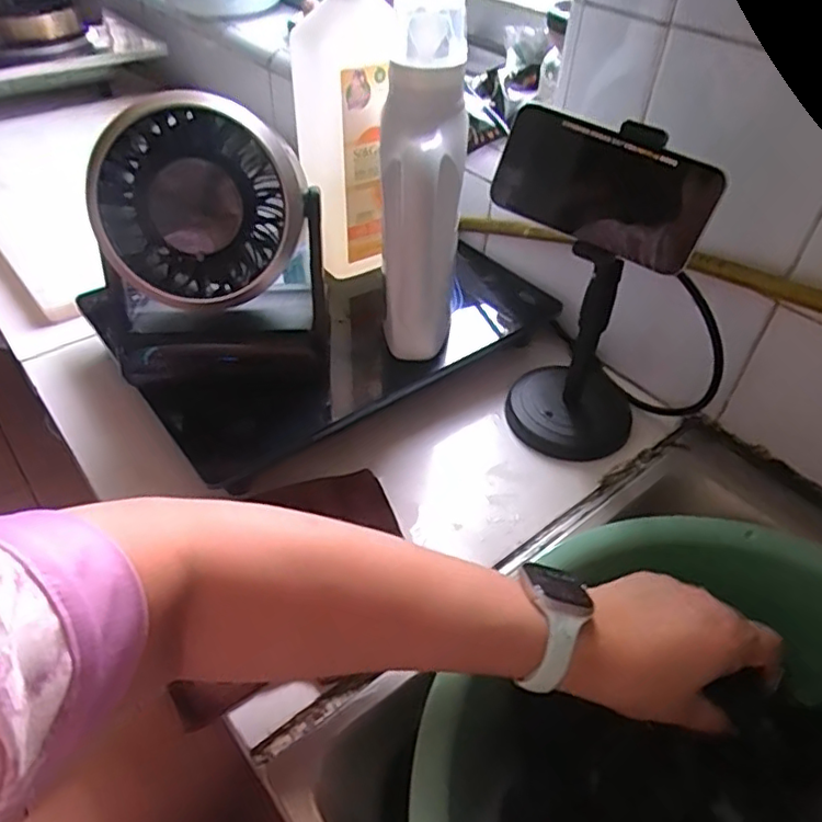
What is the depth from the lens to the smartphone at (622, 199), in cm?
42.7
